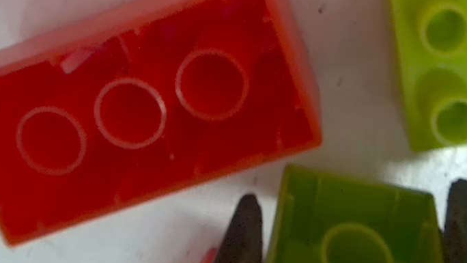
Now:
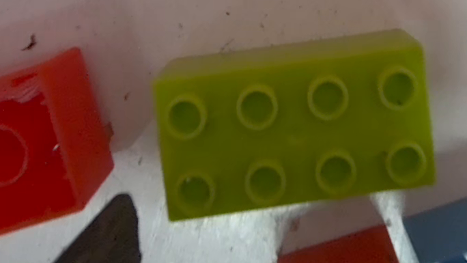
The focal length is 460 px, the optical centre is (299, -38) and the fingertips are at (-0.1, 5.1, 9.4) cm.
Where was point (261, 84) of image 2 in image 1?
out of view
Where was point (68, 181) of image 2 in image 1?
[302, 110]
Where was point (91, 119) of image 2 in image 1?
[298, 38]
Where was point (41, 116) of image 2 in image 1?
[264, 35]
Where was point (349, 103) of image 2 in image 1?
out of view
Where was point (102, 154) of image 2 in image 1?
[312, 78]
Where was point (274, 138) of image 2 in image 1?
out of view
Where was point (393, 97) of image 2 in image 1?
out of view
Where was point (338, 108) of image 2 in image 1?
out of view
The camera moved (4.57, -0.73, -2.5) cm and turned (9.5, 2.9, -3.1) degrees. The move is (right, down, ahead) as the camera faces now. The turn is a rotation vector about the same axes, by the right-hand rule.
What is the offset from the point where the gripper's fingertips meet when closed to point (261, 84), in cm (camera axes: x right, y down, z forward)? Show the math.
Same point in image 1: out of view, so can't triangulate
Estimated depth ≈ 10.6 cm
Right of the camera ≈ -0.9 cm
Down from the camera ≈ 2.6 cm
From the fingertips = (right, down, depth) - fingertips = (-0.9, 2.6, 10.6) - (-0.1, 5.1, 9.4) = (-0.8, -2.5, 1.2) cm
Between the fingers? no
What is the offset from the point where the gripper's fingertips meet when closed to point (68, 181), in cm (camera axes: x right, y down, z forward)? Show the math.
Same point in image 1: (302, 110)
Lens distortion: small
With the camera's turn undone = (302, 110) rotated by (-9.5, -2.9, 3.1) degrees = (267, 199)
Shift in x = 267 - 68 = 199 px
Pixels from centre = 267 - 299 = -32 px
Depth = (focal length * move right - pixels from centre * move ahead) / shift = (460 * 4.57 - (-32) * (-2.5)) / 199 = (2102.2 - 80) / 199 = 2022.2 / 199 = 10.2 cm
Right of the camera ≈ -5.1 cm
Down from the camera ≈ 4.5 cm
From the fingertips = (right, down, depth) - fingertips = (-5.1, 4.5, 10.2) - (-0.1, 5.1, 9.4) = (-5.0, -0.6, 0.8) cm
Between the fingers? no
